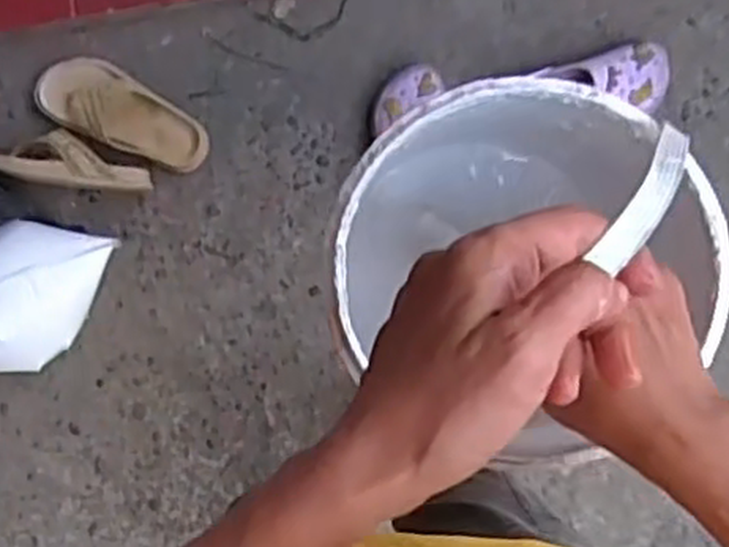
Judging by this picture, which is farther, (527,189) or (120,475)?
(120,475)

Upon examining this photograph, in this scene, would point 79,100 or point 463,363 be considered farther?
point 79,100

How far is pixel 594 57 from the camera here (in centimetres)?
132.2

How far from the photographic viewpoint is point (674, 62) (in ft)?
4.539

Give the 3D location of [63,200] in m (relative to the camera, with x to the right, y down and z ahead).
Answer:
(-0.432, -0.106, 1.295)

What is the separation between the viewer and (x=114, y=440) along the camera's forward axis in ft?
4.340

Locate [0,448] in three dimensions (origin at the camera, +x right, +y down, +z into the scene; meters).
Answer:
(-0.544, 0.261, 1.307)

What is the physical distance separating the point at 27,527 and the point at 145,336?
0.346 meters

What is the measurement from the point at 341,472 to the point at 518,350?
65 mm

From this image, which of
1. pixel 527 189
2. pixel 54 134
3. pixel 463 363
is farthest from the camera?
pixel 54 134

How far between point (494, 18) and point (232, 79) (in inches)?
14.43

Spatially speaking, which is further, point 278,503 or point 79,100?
point 79,100

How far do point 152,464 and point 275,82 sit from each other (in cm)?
58.0

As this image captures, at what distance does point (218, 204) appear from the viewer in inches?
52.64

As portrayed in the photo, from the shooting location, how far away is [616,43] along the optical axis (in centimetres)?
134.5

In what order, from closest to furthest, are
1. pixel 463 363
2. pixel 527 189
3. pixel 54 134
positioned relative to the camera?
pixel 463 363, pixel 527 189, pixel 54 134

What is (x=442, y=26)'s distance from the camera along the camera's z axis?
53.30 inches

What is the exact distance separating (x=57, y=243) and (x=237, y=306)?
0.903 feet

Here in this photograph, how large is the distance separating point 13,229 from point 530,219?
3.591ft

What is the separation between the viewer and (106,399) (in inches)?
52.02

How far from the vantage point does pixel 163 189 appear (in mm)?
1334

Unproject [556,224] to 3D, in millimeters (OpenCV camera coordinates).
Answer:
(61, -15, 327)

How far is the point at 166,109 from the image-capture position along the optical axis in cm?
130.8
